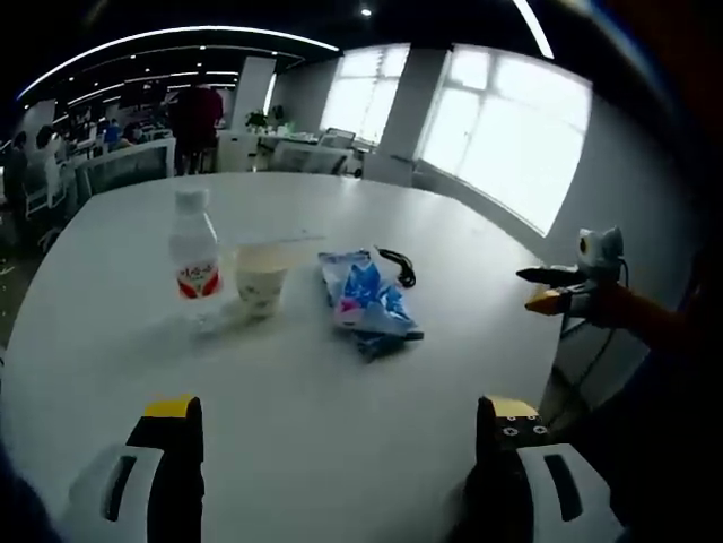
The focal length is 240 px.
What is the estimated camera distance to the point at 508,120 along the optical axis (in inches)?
67.24

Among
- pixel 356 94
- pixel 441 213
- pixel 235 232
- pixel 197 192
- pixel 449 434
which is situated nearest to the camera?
pixel 197 192

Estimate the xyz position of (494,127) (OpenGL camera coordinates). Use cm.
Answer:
(160.2, 179.3, -189.6)

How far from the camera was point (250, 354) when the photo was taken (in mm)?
269

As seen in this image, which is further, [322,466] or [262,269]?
[262,269]

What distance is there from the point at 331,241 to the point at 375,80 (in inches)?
154.90

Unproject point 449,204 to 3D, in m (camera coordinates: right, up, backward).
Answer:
(0.458, 0.390, -1.020)

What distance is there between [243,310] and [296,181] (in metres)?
0.626

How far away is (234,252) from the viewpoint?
407mm

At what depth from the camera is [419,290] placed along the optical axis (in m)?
0.443

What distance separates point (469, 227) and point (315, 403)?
0.841 m

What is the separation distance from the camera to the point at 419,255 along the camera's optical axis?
1.805ft

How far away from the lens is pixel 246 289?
0.284 metres

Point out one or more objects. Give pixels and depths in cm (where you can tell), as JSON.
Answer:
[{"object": "clear water bottle", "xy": [194, 260]}, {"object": "blue tissue pack", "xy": [366, 296], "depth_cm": 33.2}, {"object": "paper cup", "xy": [259, 281], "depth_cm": 27.8}, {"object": "white table", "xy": [339, 373], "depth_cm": 28.0}, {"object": "black cable", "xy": [398, 266]}]

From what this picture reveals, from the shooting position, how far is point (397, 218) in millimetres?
696

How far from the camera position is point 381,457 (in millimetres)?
207

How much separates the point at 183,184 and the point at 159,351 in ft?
2.245

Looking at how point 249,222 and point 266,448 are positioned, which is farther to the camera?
point 249,222
